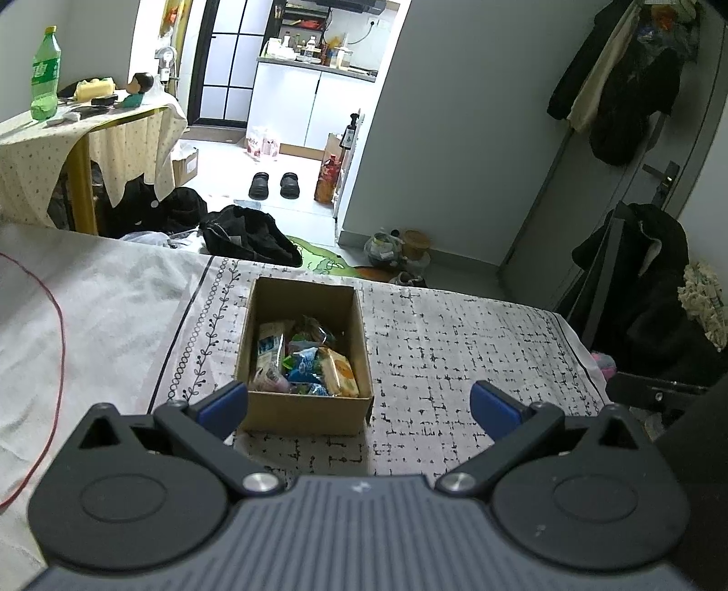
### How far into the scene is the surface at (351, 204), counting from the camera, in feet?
5.1 feet

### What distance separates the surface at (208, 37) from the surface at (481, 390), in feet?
11.1 feet

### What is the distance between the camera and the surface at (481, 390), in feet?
0.4 feet

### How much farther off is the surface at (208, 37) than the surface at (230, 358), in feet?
5.3 feet

